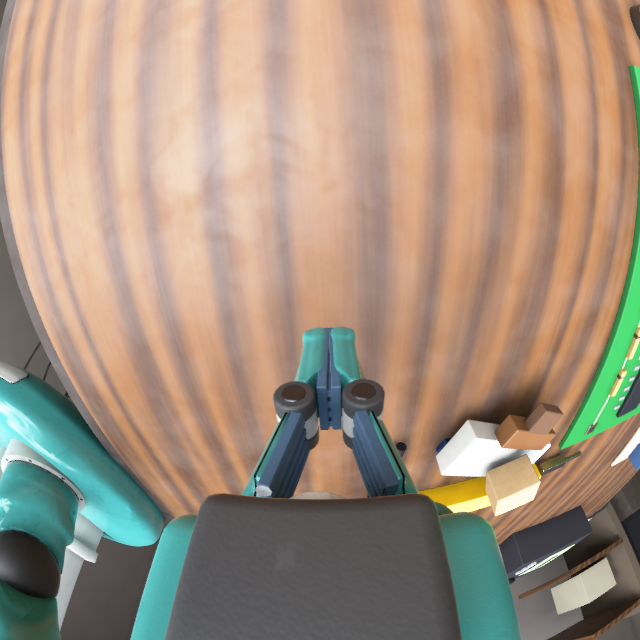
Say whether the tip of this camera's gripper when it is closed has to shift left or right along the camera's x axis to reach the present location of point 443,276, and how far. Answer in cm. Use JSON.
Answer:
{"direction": "right", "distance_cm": 8.2}

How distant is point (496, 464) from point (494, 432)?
0.05 metres

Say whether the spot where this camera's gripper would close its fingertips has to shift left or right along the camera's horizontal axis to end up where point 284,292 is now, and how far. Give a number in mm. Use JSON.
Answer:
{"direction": "left", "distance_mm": 29}

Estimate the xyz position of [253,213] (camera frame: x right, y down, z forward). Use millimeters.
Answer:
(-42, -68, 175)

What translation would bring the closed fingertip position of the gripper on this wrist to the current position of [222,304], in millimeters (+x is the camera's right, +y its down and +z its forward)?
(-76, -32, 72)

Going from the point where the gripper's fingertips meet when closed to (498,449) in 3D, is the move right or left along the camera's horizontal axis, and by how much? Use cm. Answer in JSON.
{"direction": "right", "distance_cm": 17.0}

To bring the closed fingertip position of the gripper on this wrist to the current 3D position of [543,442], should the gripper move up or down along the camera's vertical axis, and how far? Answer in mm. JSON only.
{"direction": "down", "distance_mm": 104}

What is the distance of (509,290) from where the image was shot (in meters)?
0.20

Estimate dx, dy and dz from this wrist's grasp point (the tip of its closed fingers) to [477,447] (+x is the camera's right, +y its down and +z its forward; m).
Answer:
(0.141, 0.098, 0.092)

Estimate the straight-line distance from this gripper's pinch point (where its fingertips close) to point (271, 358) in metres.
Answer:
0.10

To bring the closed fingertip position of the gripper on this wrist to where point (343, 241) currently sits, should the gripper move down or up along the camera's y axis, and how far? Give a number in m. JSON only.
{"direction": "up", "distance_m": 0.071}

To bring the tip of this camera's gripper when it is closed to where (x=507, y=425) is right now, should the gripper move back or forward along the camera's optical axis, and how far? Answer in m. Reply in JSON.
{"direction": "forward", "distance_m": 0.085}

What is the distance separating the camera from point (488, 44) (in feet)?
0.36

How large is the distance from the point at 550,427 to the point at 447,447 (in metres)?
0.11

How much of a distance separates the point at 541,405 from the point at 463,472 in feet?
0.34

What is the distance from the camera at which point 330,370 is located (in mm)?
112

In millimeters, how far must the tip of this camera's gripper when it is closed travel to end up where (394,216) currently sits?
104

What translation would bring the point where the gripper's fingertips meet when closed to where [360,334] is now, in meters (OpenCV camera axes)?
(0.025, -0.010, 0.081)

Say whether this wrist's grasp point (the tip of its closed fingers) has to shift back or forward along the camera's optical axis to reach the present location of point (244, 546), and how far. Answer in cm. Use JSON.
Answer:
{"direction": "back", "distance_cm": 10.9}

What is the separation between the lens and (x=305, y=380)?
0.351ft
